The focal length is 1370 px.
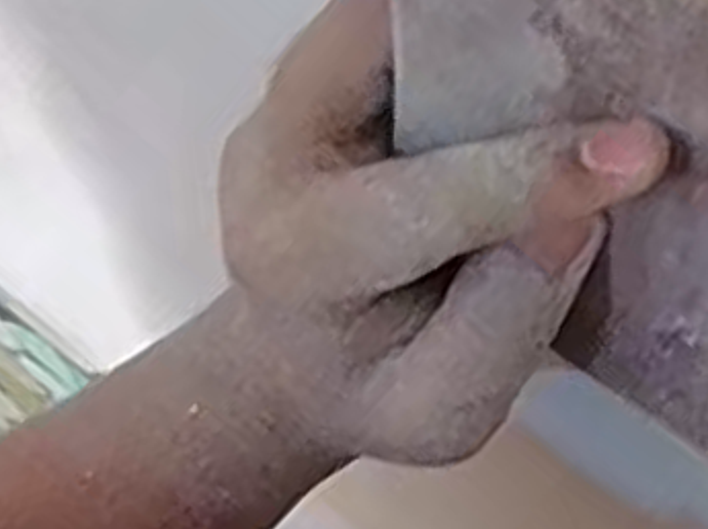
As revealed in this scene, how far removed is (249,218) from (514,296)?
58 millimetres

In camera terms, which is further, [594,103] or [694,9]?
[594,103]

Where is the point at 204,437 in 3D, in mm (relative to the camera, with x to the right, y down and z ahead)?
(-38, 44, 348)

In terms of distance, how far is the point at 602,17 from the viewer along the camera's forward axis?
219mm

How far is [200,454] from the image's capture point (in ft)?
1.145

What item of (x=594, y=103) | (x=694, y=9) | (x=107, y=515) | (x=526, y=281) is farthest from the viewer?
(x=107, y=515)

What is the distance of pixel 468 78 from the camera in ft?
0.818

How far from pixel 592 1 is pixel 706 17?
0.019 m

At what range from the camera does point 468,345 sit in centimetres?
27.3

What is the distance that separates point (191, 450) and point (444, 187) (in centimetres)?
13.4

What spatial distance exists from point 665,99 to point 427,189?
4.7cm

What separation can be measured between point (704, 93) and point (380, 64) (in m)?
0.067

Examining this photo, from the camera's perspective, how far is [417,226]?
251 millimetres

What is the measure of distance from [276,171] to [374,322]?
1.46 inches

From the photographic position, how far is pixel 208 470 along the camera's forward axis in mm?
350

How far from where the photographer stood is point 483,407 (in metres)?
0.284

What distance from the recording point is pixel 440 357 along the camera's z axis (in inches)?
10.90

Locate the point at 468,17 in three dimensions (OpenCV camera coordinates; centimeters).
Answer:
(2.0, -4.2, 23.5)

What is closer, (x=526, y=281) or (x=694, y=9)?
(x=694, y=9)

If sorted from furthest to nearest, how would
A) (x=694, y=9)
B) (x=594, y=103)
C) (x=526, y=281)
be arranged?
(x=526, y=281), (x=594, y=103), (x=694, y=9)

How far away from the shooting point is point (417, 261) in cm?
25.7

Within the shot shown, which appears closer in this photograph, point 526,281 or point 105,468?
point 526,281

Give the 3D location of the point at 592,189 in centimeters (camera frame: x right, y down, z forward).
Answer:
(4.1, -1.3, 23.3)
